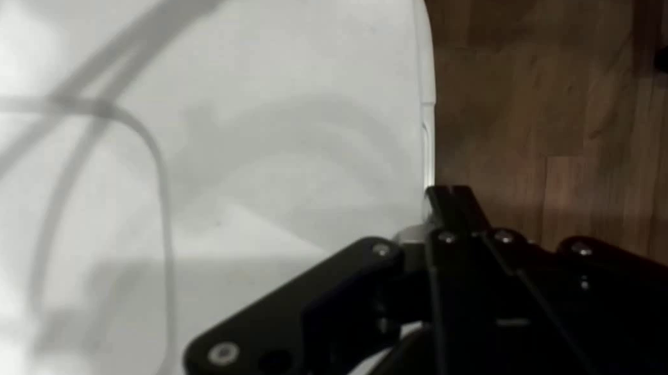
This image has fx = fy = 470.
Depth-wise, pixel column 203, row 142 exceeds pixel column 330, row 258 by 11 centimeters.
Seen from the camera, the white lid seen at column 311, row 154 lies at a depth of 24 centimeters.
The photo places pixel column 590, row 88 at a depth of 103 centimeters.
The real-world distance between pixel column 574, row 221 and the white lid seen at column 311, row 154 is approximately 102 centimeters.
